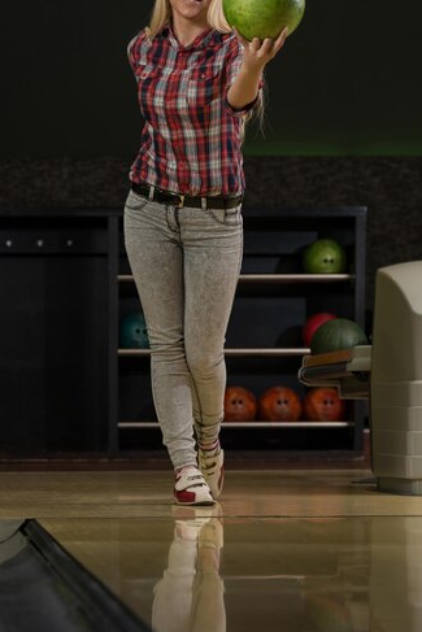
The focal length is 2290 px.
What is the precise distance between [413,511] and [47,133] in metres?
7.77

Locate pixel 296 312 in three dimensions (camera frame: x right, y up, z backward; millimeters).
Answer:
(474, 22, -12658)

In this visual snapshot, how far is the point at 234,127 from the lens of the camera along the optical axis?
229 inches

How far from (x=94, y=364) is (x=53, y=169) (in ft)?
4.21

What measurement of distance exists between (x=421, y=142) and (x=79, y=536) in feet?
30.2

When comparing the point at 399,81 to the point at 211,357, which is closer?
the point at 211,357

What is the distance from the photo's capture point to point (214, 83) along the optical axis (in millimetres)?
5701

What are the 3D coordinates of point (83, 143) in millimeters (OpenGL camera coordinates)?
(-718, 974, -12921)

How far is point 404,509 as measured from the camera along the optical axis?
219 inches

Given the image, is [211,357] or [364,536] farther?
[211,357]

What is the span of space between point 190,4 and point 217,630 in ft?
11.9

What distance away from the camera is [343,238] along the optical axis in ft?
40.3

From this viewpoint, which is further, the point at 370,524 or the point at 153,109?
the point at 153,109

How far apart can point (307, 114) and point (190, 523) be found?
8.42 m

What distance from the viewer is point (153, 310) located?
5.88 meters

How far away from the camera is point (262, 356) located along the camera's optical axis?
12.6 meters

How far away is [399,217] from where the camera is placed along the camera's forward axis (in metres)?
13.0

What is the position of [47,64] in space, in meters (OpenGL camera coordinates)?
(-0.92, 1.42, -12.90)

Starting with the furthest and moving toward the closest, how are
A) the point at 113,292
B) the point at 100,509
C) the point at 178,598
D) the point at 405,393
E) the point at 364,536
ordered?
the point at 113,292
the point at 405,393
the point at 100,509
the point at 364,536
the point at 178,598

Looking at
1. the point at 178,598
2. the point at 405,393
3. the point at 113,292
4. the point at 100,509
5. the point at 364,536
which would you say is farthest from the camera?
the point at 113,292

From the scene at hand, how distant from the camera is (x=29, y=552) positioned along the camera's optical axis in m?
3.87

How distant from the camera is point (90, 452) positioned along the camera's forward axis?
38.3ft

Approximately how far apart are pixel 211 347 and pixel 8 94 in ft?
23.8
